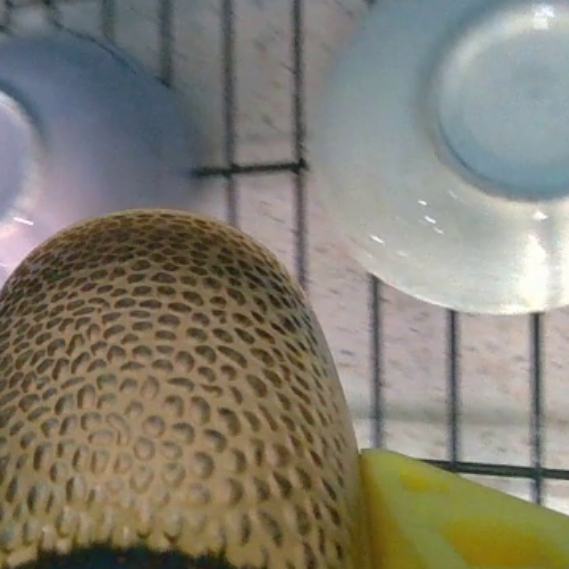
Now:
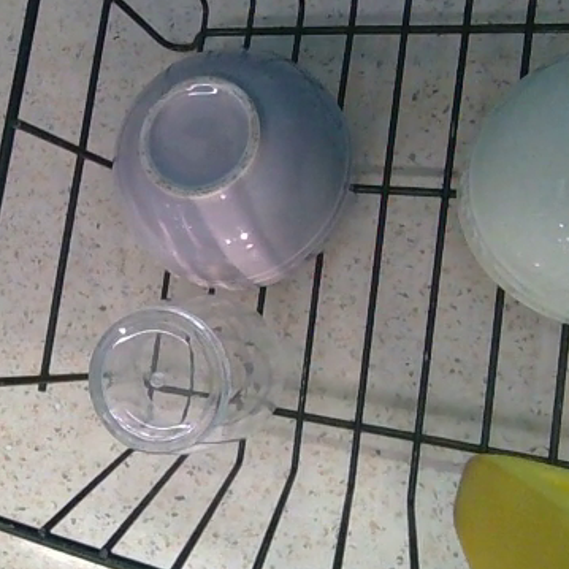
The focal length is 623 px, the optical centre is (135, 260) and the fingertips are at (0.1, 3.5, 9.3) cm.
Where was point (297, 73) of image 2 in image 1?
[97, 51]
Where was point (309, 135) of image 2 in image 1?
[107, 134]
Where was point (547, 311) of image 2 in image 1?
[423, 302]
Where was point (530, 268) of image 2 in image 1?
[392, 256]
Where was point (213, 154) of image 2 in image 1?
out of view
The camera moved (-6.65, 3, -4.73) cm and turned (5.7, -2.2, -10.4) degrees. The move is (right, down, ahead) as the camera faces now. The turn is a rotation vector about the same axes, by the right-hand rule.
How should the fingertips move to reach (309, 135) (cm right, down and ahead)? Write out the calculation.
Same point in image 1: (107, 134)
Lens distortion: small
Corrected for the turn = (107, 134) rotated by (-5.7, 2.2, 10.4) degrees = (148, 196)
Disparity in x = 148 − 309 = -161 px
Pixels from centre = 148 − 135 = 13 px
Depth = (focal length × move right − pixels from centre × move ahead) ÷ disparity = (623 × (-6.65) − 13 × (-4.73)) ÷ (-161) = (-4142.95 − (-61.49)) ÷ (-161) = -4081.46 ÷ (-161) = 25.4 cm
Right of the camera = (x − centre x) × depth ÷ focal length = (309 − 135) × 25.4 ÷ 623 = 7.1 cm
Down from the camera = (y − centre y) × depth ÷ focal length = (135 − 260) × 25.4 ÷ 623 = -5.1 cm
Offset = (right, down, depth) − fingertips = (7.1, -5.1, 25.4) − (0.1, 3.5, 9.3) = (7.0, -8.6, 16.1) cm
Between the fingers? no
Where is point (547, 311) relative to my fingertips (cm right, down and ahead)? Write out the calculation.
Same point in image 1: (423, 302)
Lens distortion: small
Corrected for the turn = (423, 302) rotated by (-5.7, 2.2, 10.4) degrees = (439, 422)
Disparity in y = 422 − 311 = 111 px
Pixels from centre = 422 − 260 = 162 px
Depth = (focal length × move down − pixels from centre × move ahead) ÷ disparity = (623 × 3 − 162 × (-4.73)) ÷ 111 = (1869 − (-766.26)) ÷ 111 = 2635.26 ÷ 111 = 23.7 cm
Right of the camera ≈ 15.9 cm
Down from the camera ≈ 2.0 cm
Offset = (right, down, depth) − fingertips = (15.9, 2.0, 23.7) − (0.1, 3.5, 9.3) = (15.8, -1.5, 14.4) cm
Between the fingers? no
